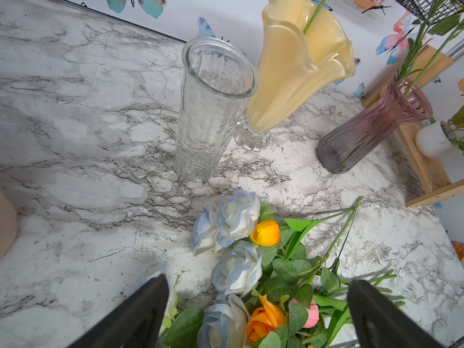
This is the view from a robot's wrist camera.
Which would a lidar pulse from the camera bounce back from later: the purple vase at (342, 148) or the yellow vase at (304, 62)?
the purple vase
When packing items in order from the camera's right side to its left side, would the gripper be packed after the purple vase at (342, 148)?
yes
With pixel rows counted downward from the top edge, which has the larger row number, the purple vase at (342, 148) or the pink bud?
the pink bud
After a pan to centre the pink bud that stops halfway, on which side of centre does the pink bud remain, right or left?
right
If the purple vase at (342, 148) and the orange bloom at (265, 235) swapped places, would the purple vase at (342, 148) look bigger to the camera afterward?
yes
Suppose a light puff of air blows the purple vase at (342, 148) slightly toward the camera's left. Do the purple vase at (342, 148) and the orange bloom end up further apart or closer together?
closer together
